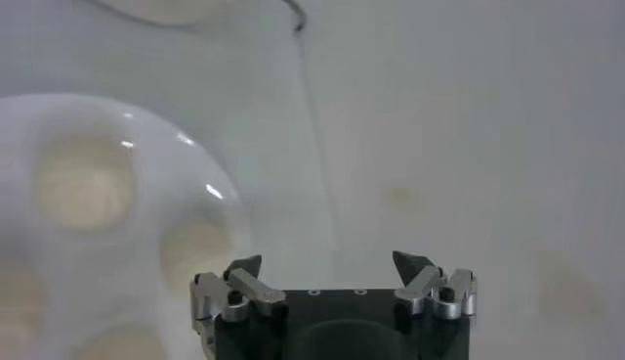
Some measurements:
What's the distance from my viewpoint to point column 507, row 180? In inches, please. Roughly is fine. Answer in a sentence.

The camera sees point column 507, row 180 at a depth of 17 inches.

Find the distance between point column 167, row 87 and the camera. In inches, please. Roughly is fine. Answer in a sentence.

The distance between the lens and point column 167, row 87 is 15 inches.

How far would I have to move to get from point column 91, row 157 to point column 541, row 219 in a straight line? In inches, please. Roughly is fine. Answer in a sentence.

The straight-line distance between point column 91, row 157 and point column 541, row 219 is 20 inches.

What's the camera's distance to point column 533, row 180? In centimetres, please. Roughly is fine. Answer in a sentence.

Point column 533, row 180 has a depth from the camera of 41 centimetres.

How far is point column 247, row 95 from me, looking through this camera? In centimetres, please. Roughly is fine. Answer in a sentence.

The camera sees point column 247, row 95 at a depth of 48 centimetres.

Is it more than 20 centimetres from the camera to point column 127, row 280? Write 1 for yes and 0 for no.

1

